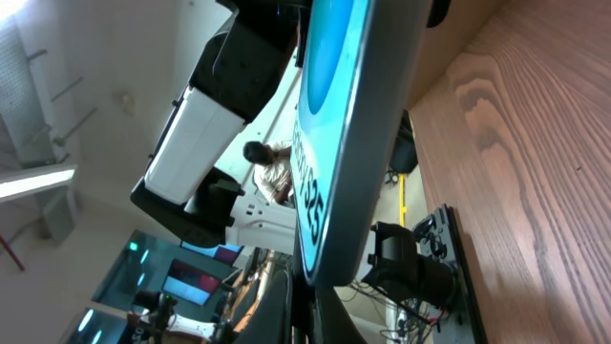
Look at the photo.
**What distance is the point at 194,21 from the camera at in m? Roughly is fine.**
roughly 2.3 m

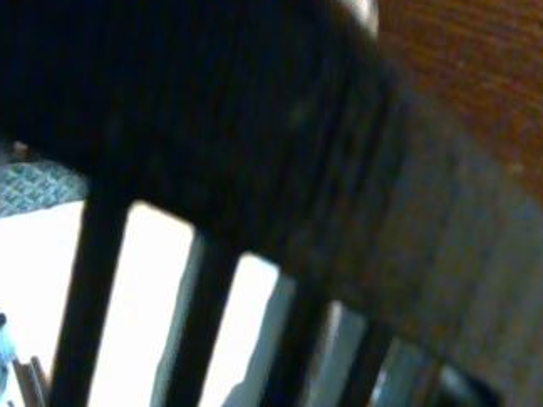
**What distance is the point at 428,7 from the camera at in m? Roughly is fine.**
roughly 0.1 m

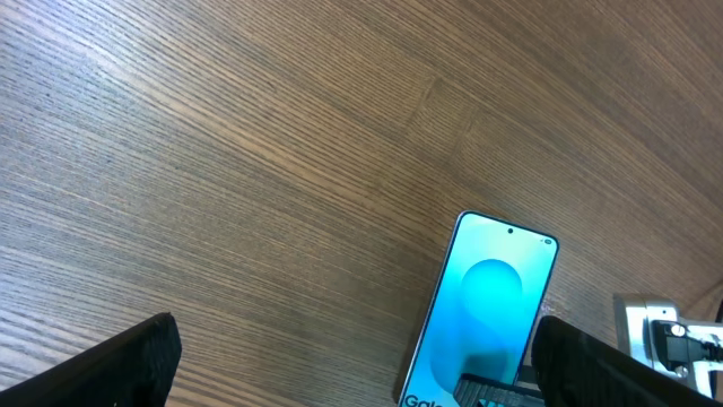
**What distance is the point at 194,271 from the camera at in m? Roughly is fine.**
roughly 0.2 m

